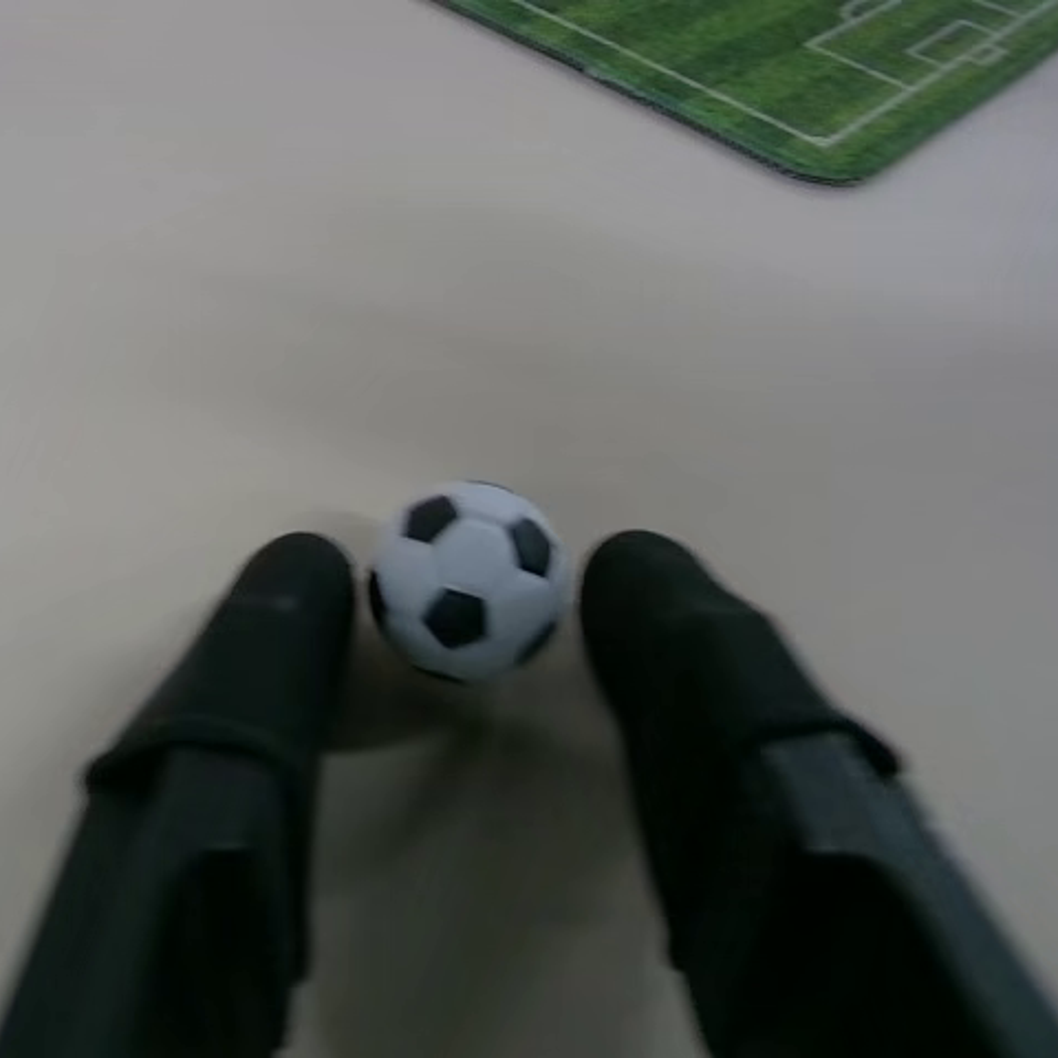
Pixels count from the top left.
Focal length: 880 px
The width across the soccer ball at (466,580) works out to 0.022m.
The camera's distance to the soccer ball at (466,580) comes out to 0.095m.
